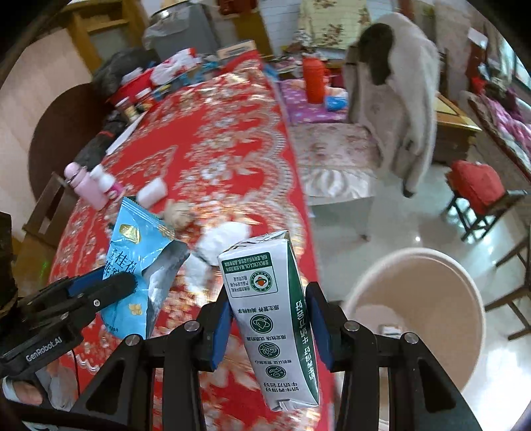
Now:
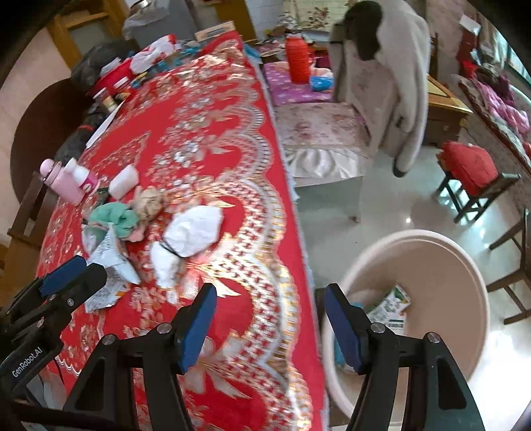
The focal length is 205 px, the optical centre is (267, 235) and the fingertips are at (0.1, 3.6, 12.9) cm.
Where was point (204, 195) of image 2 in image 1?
[232, 211]
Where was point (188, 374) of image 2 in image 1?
[216, 370]
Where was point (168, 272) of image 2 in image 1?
[198, 278]
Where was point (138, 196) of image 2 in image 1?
[170, 208]
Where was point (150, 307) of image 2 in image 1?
[179, 308]
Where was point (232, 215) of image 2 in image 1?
[258, 232]
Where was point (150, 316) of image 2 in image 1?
[178, 316]
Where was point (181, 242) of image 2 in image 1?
[212, 252]
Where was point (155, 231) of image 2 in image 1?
[185, 241]
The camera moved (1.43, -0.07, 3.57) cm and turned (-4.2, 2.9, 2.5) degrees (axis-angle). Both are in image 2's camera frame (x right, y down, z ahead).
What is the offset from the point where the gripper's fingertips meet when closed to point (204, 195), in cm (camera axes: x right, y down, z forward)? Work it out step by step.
Match in image 1: (232, 211)
Lens distortion: too large to triangulate
Depth by eye ≈ 25.4 cm
Right of the camera ≈ -8.1 cm
Down from the camera ≈ -5.2 cm
From the fingertips = (right, down, depth) - fingertips = (-8.1, -5.2, 25.4) - (0.1, 3.6, 12.9) = (-8.2, -8.8, 12.5) cm
Between the fingers? no
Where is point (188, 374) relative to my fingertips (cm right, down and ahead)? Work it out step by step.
Match in image 1: (216, 370)
Lens distortion: too large to triangulate
Depth by eye ≈ 16.0 cm
Right of the camera ≈ -7.9 cm
Down from the camera ≈ 14.0 cm
From the fingertips = (right, down, depth) - fingertips = (-7.9, 14.0, 16.0) - (0.1, 3.6, 12.9) = (-8.0, 10.4, 3.1) cm
Between the fingers? no
